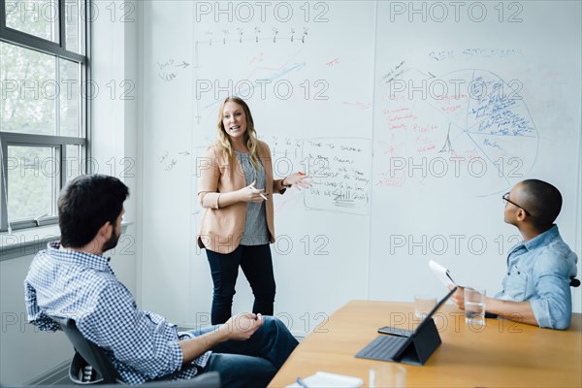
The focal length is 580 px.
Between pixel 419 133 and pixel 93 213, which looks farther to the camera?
pixel 419 133

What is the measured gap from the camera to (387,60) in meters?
3.73

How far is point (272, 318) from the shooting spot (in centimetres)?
226

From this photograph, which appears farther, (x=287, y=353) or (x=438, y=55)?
(x=438, y=55)

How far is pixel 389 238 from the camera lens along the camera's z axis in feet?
12.5

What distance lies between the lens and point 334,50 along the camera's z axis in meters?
3.81

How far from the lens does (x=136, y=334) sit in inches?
68.3

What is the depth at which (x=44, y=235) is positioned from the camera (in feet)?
10.2

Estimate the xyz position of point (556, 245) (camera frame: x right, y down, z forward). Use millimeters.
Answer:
(935, 183, 2061)

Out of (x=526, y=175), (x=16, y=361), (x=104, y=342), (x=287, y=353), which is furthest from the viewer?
(x=526, y=175)

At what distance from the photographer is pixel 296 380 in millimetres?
1448

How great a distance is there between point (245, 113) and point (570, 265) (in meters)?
1.96

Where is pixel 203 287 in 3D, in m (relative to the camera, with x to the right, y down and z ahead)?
(-0.61, 0.66, 4.10)

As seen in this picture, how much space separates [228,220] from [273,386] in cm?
194

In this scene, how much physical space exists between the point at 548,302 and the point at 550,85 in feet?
6.77

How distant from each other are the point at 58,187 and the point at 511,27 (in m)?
2.96

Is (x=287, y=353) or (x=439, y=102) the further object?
(x=439, y=102)

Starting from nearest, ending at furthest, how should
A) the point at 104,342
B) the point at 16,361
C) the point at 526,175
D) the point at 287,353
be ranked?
the point at 104,342, the point at 287,353, the point at 16,361, the point at 526,175

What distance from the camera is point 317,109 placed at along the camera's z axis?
12.6 ft

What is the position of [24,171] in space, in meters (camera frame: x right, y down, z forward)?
(-1.52, -0.13, 3.33)

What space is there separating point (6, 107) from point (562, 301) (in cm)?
285

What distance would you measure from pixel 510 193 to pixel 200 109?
241 cm

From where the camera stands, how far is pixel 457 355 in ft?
5.38
